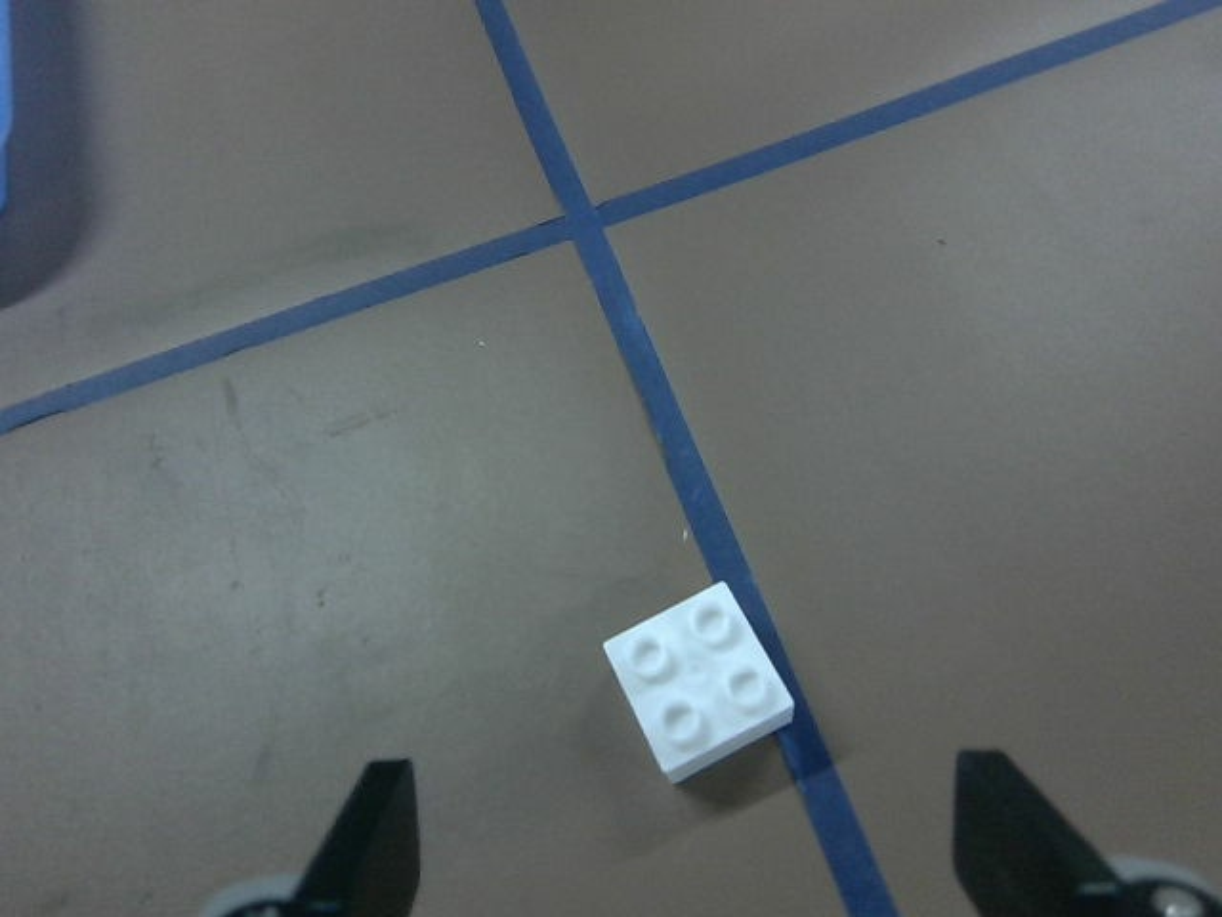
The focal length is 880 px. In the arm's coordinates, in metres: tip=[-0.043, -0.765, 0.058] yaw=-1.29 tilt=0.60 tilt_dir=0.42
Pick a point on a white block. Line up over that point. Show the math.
White block: pixel (707, 692)
Spot straight below the gripper: (690, 815)
Gap right in the picture: about 0.006 m
Gap up in the picture: about 0.021 m
Picture right, in the arm's axes = (cos(yaw), sin(yaw)) = (cos(-1.29), sin(-1.29)) = (0.277, -0.961)
Picture up, in the arm's axes = (-sin(yaw), cos(yaw)) = (0.961, 0.277)
Move = gap right * picture right + gap up * picture up = 0.006 * (0.277, -0.961) + 0.021 * (0.961, 0.277) = (0.022, 0.000) m
Target = tip + move = (-0.043, -0.765) + (0.022, 0.000) = (-0.021, -0.765) m
Length of the move = sqrt(0.022^2 + 0.000^2) = 0.022 m
Lined up already (within 0.02 m)? 0.022 >= 0.02, so no
